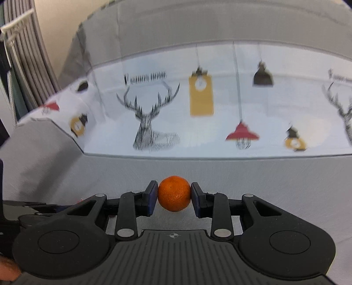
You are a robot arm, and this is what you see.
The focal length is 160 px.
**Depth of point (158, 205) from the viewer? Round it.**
about 29 cm

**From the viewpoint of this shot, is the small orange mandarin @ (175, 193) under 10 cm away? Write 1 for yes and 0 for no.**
0

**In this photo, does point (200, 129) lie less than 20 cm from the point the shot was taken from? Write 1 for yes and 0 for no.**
0

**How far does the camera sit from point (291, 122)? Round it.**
about 34 cm

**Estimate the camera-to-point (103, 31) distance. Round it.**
about 39 cm

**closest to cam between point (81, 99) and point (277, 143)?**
point (277, 143)

